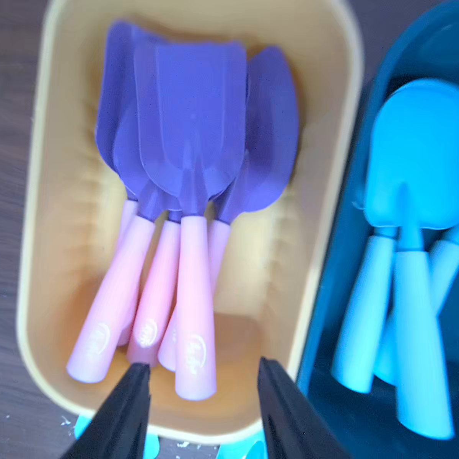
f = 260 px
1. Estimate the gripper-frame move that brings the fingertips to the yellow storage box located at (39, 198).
Left: 9.5 centimeters, up: 3.6 centimeters, forward: 7.9 centimeters
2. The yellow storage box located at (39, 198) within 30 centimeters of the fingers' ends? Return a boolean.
True
